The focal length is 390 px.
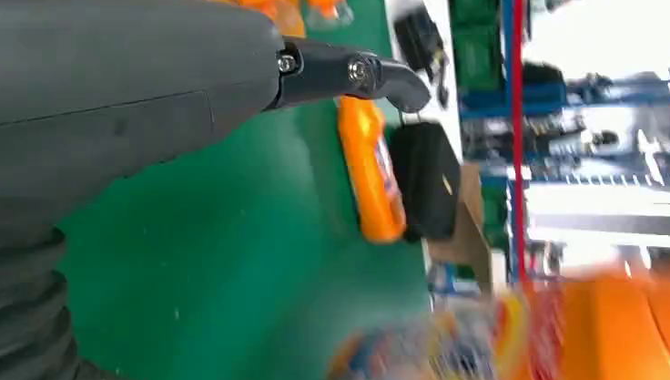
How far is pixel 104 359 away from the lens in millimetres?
303

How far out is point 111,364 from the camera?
30.8cm

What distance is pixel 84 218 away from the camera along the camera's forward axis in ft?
0.976

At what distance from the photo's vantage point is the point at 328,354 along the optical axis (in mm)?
599

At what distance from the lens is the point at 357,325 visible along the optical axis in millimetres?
688
